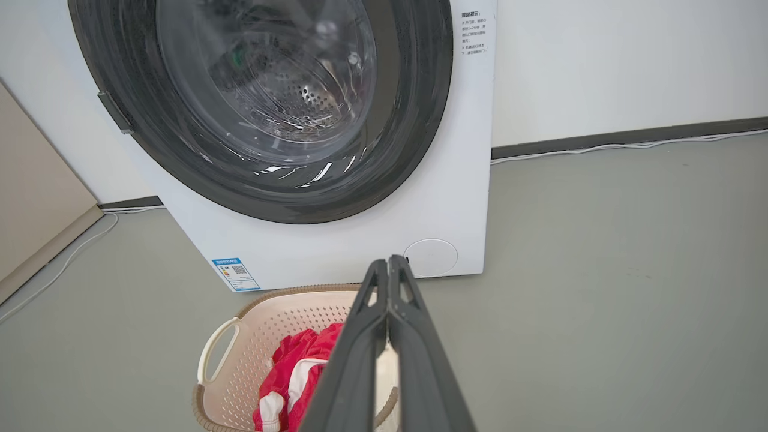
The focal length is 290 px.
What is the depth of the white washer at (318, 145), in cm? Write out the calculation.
True span ≈ 57.9 cm
Edge pixels: (123, 145), (490, 145)
Apparent span = 490 - 123 = 367 px
Depth = focal length · true span / apparent span = 290 · 57.9 / 367 = 45.8 cm
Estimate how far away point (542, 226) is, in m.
0.717
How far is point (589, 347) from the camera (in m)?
0.482
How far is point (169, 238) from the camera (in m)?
1.012
